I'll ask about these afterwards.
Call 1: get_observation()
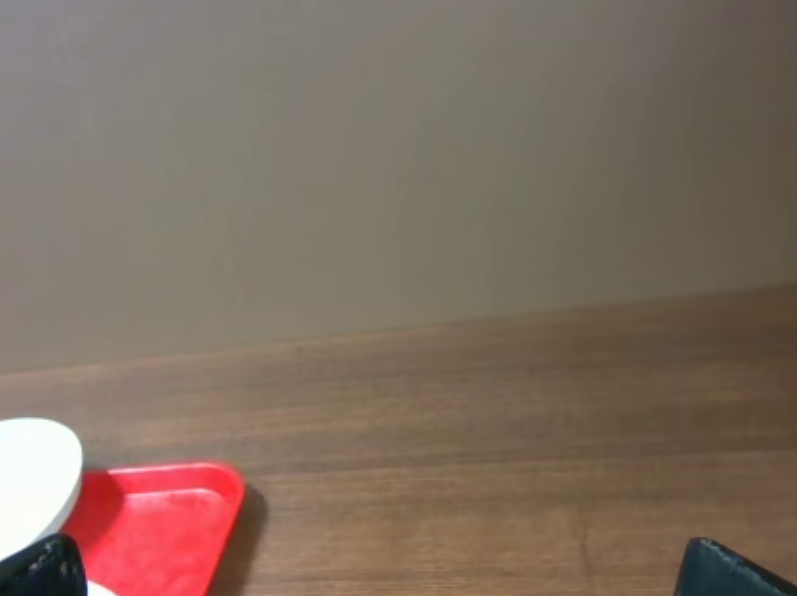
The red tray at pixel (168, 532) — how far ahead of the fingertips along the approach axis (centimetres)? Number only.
23.6

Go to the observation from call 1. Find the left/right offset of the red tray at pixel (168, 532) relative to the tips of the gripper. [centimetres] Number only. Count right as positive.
-13.8

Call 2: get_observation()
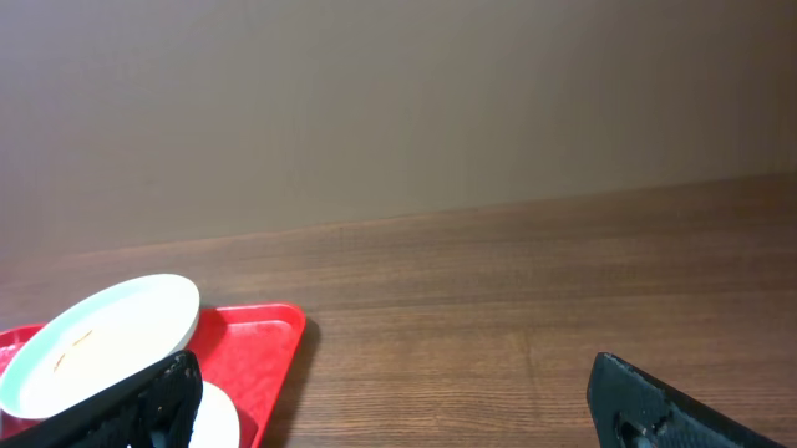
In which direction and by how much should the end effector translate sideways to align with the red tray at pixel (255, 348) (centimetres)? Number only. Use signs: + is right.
-13.8

